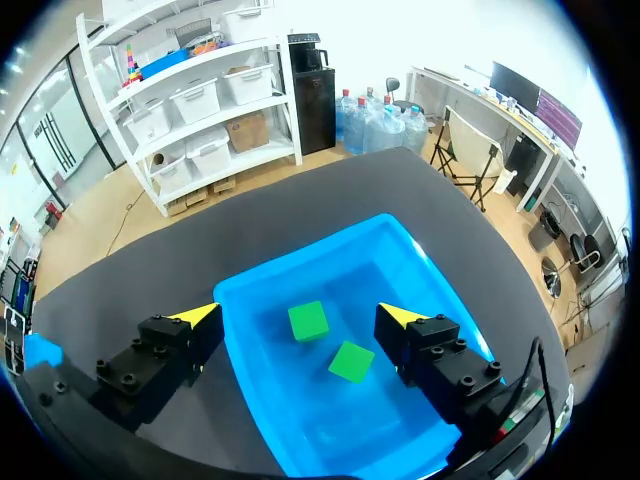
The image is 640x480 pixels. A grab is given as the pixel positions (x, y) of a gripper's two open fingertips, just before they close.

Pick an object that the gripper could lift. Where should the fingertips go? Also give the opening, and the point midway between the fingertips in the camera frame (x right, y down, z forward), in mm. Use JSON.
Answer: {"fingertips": [[283, 332], [336, 317]], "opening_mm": 52, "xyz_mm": [3, 87, 187]}

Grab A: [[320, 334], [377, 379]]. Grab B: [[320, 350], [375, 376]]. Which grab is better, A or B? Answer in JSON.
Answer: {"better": "B", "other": "blocked"}

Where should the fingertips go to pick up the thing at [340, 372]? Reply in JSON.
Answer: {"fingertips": [[324, 350], [373, 373]]}

